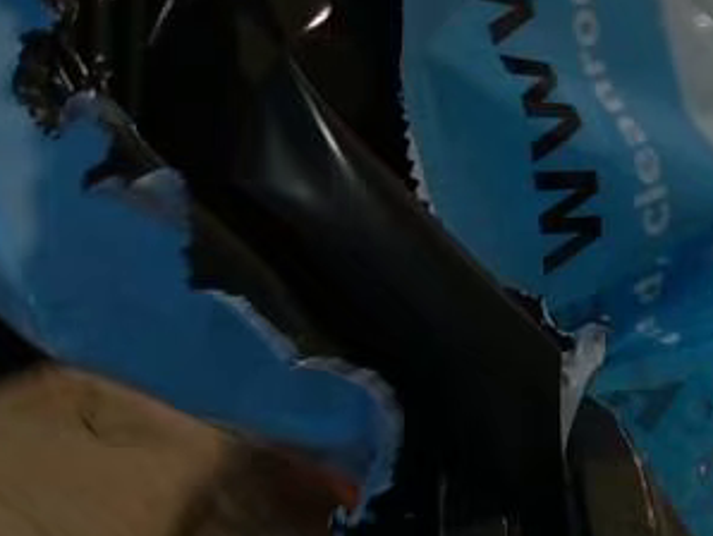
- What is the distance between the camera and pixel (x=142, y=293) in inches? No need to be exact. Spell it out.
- Three inches.
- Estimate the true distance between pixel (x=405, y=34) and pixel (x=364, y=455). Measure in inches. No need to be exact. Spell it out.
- Two inches.
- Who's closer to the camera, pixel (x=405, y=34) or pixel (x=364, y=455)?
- Pixel (x=364, y=455).
